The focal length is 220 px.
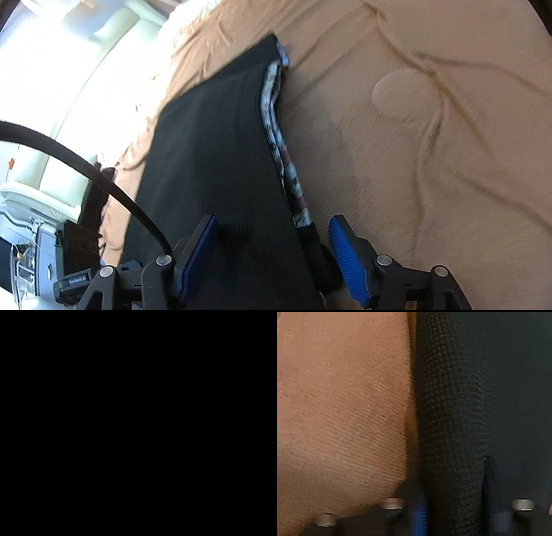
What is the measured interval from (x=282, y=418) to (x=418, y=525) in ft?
0.21

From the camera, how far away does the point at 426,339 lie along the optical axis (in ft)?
0.34

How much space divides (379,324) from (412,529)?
0.322 ft

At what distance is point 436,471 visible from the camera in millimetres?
91

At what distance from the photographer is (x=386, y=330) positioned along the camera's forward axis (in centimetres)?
11.1

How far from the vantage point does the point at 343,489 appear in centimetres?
9.0

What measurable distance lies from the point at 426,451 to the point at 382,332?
0.213ft

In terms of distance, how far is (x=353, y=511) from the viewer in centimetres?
9.2

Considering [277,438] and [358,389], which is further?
[358,389]

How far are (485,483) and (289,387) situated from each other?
9.2 cm

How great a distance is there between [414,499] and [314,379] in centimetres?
6.4

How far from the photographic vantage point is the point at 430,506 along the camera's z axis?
0.09m

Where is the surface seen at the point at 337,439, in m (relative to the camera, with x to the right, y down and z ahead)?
(-0.034, 0.007, 0.091)

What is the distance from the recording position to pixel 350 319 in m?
0.10

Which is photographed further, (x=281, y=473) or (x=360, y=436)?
(x=360, y=436)

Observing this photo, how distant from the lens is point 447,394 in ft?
0.31

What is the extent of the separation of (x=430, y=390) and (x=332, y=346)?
50mm

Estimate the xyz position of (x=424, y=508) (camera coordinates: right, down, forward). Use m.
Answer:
(0.003, 0.035, 0.086)

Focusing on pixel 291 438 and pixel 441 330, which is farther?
pixel 441 330

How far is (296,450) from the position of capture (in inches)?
3.12

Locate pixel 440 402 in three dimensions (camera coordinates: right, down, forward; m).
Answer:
(0.011, -0.009, 0.095)
